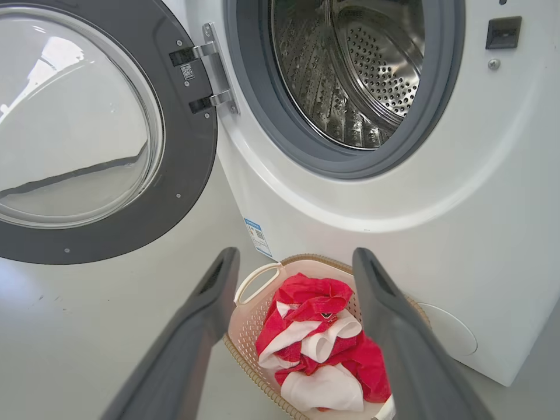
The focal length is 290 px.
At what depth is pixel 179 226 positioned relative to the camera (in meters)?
1.083

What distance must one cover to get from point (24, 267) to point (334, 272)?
127.2cm

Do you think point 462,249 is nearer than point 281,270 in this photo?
Yes

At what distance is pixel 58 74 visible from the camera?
38.8cm

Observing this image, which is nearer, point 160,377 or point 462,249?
point 160,377

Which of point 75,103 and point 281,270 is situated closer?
point 75,103

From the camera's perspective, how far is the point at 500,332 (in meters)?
0.348

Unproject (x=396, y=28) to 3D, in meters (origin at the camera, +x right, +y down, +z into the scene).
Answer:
(0.249, -0.387, 0.630)

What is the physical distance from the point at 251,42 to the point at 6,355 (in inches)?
40.63

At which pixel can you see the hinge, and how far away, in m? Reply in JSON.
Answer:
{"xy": [214, 76], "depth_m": 0.504}

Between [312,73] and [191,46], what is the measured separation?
0.333 meters

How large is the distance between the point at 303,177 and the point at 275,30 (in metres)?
0.246

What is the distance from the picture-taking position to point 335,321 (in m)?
0.461

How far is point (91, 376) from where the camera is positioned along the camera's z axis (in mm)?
631

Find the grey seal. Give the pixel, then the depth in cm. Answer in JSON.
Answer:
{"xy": [345, 165], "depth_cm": 42.0}

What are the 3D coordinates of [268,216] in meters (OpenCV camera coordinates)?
(-0.029, 0.015, 0.643)

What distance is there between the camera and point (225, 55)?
1.615 feet

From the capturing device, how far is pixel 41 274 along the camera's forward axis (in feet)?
3.476

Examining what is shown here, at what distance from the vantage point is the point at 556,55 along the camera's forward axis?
197mm
